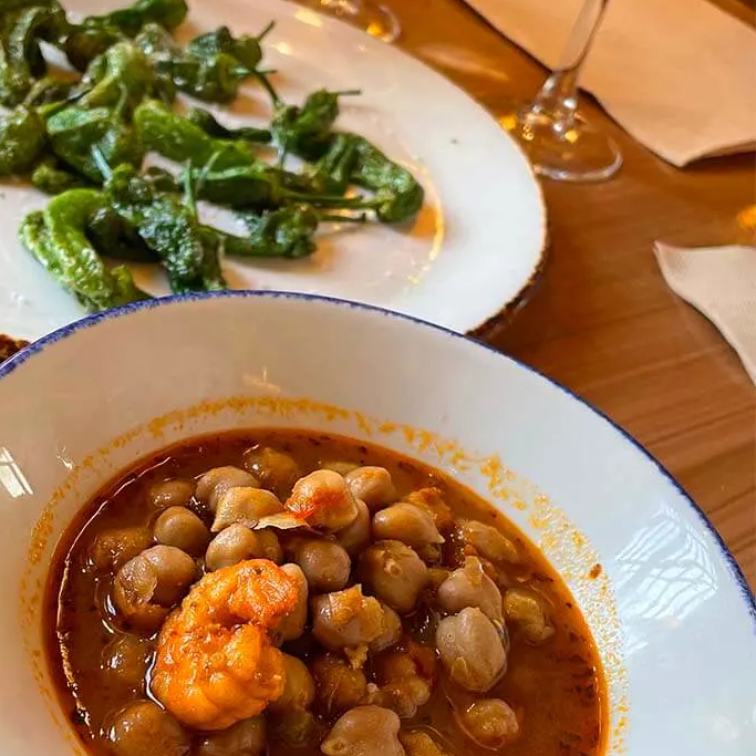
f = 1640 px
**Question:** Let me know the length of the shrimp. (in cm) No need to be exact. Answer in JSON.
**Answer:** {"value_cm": 4}

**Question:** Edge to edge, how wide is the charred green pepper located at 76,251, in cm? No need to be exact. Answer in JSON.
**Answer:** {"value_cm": 3}

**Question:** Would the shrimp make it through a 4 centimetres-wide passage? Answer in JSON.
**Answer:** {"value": true}

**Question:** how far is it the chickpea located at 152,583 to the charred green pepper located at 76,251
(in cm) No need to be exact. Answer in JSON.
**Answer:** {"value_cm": 15}

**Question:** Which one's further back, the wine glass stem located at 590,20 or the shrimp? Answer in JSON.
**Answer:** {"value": "wine glass stem"}

